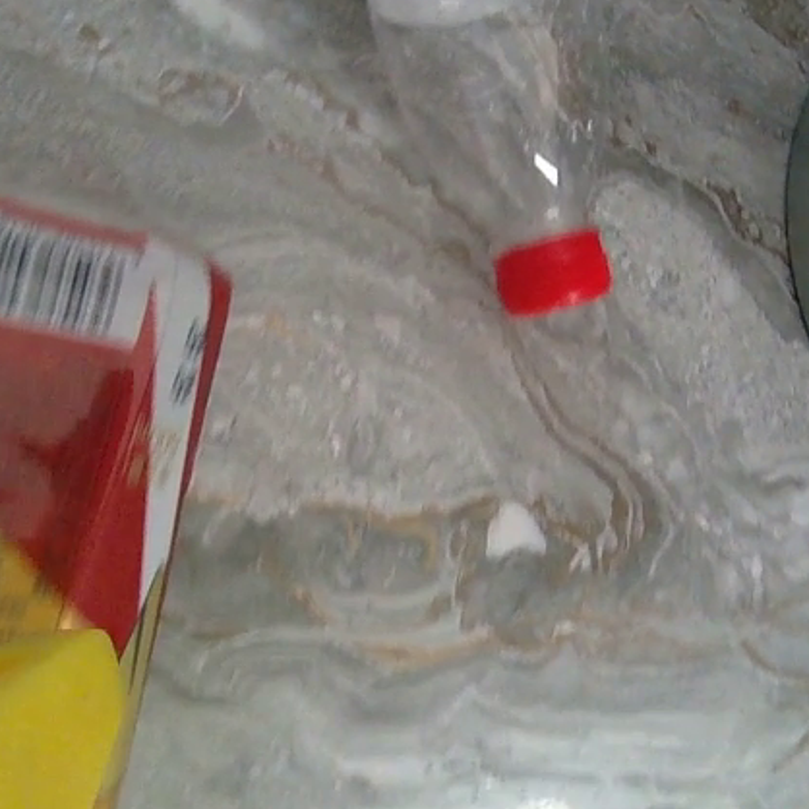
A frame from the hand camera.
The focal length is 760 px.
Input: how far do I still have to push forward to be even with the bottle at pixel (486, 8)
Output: approx. 5.9 inches
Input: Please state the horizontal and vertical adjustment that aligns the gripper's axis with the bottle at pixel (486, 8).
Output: right: 0.1 inches / up: 3.0 inches
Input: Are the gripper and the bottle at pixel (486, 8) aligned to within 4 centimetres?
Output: no
